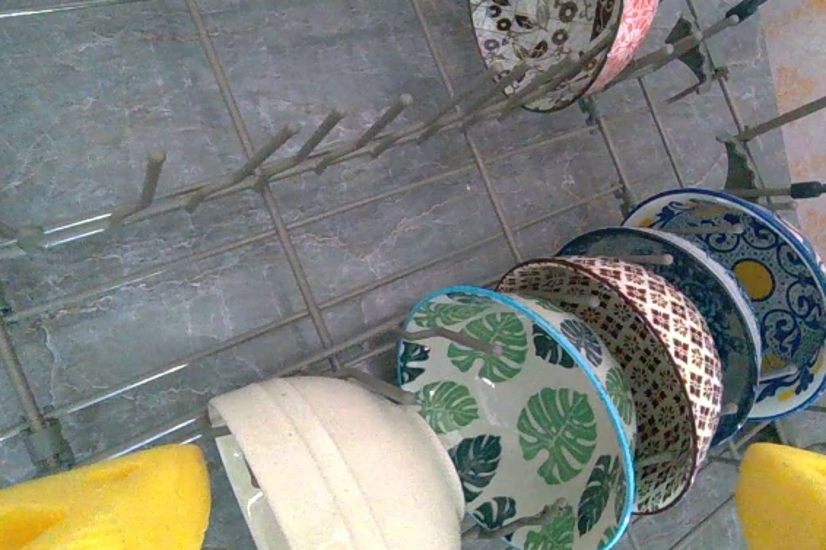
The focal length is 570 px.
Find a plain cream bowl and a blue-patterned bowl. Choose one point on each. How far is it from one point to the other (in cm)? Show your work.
Plain cream bowl: pixel (345, 482), depth ≈ 16.2 cm
Blue-patterned bowl: pixel (774, 261), depth ≈ 28.6 cm
Gap across the image ≈ 19.8 cm
Depth gap = 28.6 − 16.2 = 12.4 cm
Straight-line distance = √(gap across the image² + depth gap²) = √(19.8² + 12.4²) = 23.4 cm
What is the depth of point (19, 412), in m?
0.233
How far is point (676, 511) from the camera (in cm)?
36.0
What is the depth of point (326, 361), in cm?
28.7
